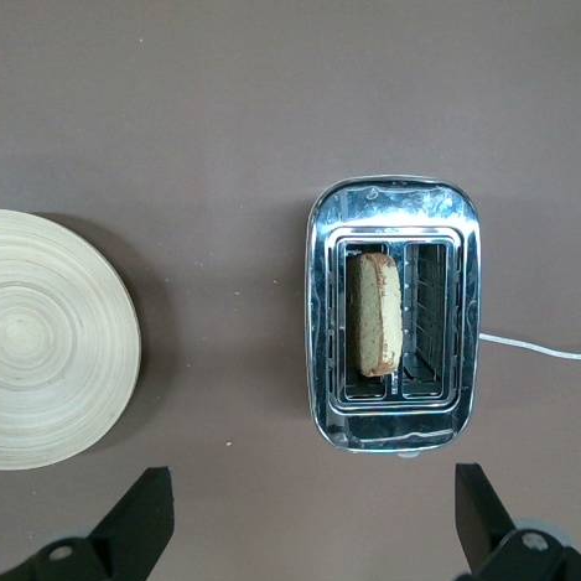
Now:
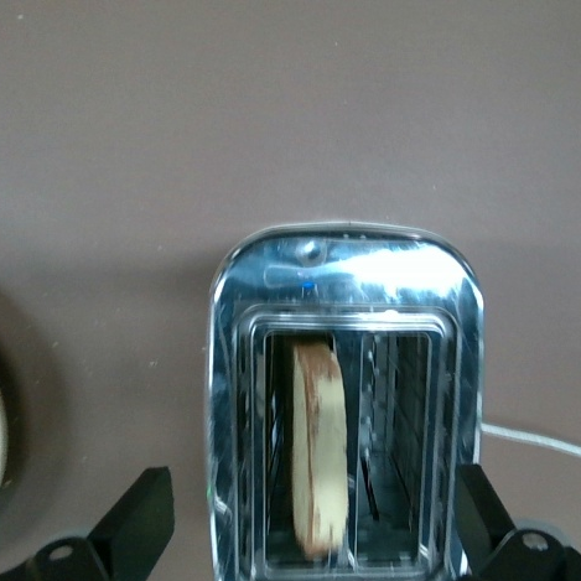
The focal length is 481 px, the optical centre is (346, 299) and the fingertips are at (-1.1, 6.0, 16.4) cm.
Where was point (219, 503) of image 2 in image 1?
[317, 355]
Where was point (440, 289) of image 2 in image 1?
[453, 215]
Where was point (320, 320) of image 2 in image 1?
[378, 236]
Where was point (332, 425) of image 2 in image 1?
[392, 291]
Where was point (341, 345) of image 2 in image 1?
[391, 251]
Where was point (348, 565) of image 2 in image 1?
[398, 395]
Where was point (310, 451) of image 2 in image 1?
[380, 308]
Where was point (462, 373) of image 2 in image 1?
[468, 269]
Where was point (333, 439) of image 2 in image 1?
[394, 299]
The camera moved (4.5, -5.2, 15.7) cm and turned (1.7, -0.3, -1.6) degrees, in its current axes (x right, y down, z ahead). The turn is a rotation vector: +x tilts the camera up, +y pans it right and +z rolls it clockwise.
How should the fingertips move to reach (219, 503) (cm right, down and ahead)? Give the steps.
Match in image 1: (317, 355)
Lens distortion: small
Corrected for the turn = (317, 355) rotated by (-1.7, 0.3, 1.6) degrees = (318, 369)
Parallax in y = 369 - 503 = -134 px
Pixels from centre = 369 - 299 = 70 px
Depth = (focal length × move down - pixels from centre × move ahead) / parallax = (481 × (-5.2) - 70 × 15.7) / (-134) = (-2501.2 - 1099) / (-134) = -3600.2 / (-134) = 26.9 cm
Right of the camera = (x - centre x) × depth / focal length = (219 - 346) × 26.9 / 481 = -7.1 cm
Down from the camera = (y - centre y) × depth / focal length = (503 - 299) × 26.9 / 481 = 11.4 cm
Offset = (right, down, depth) - fingertips = (-7.1, 11.4, 26.9) - (-1.1, 6.0, 16.4) = (-6.0, 5.4, 10.5) cm
Is that point where the fingertips would close? no
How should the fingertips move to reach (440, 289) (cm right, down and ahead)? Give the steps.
Match in image 1: (453, 215)
Lens distortion: small
Corrected for the turn = (453, 215) rotated by (-1.7, 0.3, 1.6) degrees = (457, 233)
Parallax in y = 233 - 289 = -56 px
Pixels from centre = 233 - 299 = -66 px
Depth = (focal length × move down - pixels from centre × move ahead) / parallax = (481 × (-5.2) - (-66) × 15.7) / (-56) = (-2501.2 - (-1036.2)) / (-56) = -1465 / (-56) = 26.2 cm
Right of the camera = (x - centre x) × depth / focal length = (440 - 346) × 26.2 / 481 = 5.1 cm
Down from the camera = (y - centre y) × depth / focal length = (289 - 299) × 26.2 / 481 = -0.5 cm
Offset = (right, down, depth) - fingertips = (5.1, -0.5, 26.2) - (-1.1, 6.0, 16.4) = (6.2, -6.5, 9.8) cm
Is that point where the fingertips would close? no
